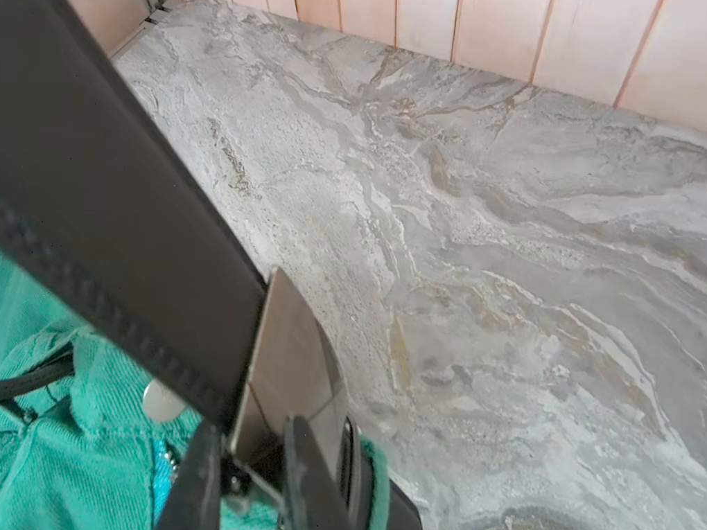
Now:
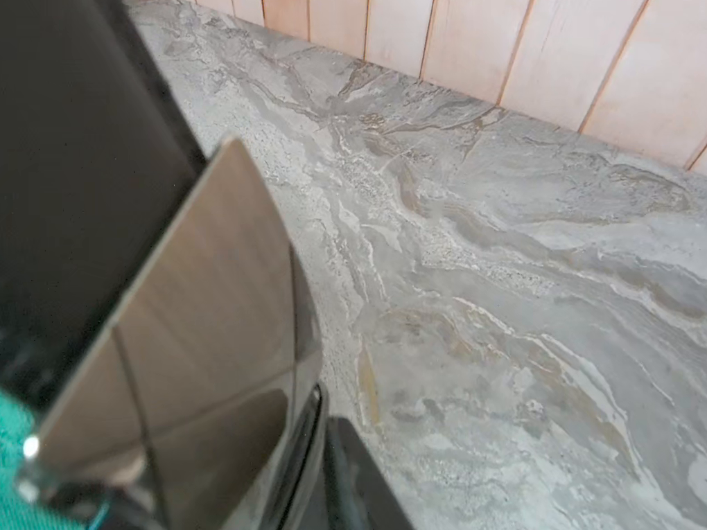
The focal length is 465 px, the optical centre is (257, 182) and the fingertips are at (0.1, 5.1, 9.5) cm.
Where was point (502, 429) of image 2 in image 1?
[528, 392]
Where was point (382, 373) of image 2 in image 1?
[412, 342]
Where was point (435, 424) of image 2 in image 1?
[463, 387]
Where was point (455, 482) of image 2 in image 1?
[482, 440]
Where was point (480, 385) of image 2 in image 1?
[507, 352]
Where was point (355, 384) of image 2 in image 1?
[387, 352]
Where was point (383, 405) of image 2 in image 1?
[414, 371]
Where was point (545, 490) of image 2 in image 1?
[569, 448]
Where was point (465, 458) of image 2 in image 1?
[492, 418]
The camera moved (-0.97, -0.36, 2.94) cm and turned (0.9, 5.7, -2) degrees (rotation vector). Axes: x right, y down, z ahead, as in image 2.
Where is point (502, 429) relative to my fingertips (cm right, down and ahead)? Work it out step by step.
Same point in image 1: (528, 392)
Lens distortion: small
Without the rotation = (528, 392) rotated by (-0.9, -5.7, 2) degrees = (464, 398)
Parallax in x = 464 - 502 = -38 px
Pixels from centre = 464 - 257 = 207 px
Depth = (focal length * move right - pixels from centre * move ahead) / parallax = (465 * (-0.97) - 207 * 2.94) / (-38) = (-451.05 - 608.58) / (-38) = -1059.63 / (-38) = 27.9 cm
Right of the camera: about 14.8 cm
Down from the camera: about 13.9 cm
From the fingertips = (right, down, depth) - fingertips = (14.8, 13.9, 27.9) - (0.1, 5.1, 9.5) = (14.7, 8.8, 18.4) cm
Between the fingers? no
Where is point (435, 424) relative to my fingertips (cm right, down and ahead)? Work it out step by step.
Same point in image 1: (463, 387)
Lens distortion: small
Without the rotation = (463, 387) rotated by (-0.9, -5.7, 2) degrees = (404, 394)
Parallax in x = 404 - 435 = -31 px
Pixels from centre = 404 - 257 = 147 px
Depth = (focal length * move right - pixels from centre * move ahead) / parallax = (465 * (-0.97) - 147 * 2.94) / (-31) = (-451.05 - 432.18) / (-31) = -883.23 / (-31) = 28.5 cm
Right of the camera: about 11.0 cm
Down from the camera: about 13.9 cm
From the fingertips = (right, down, depth) - fingertips = (11.0, 13.9, 28.5) - (0.1, 5.1, 9.5) = (10.9, 8.8, 19.0) cm
Between the fingers? no
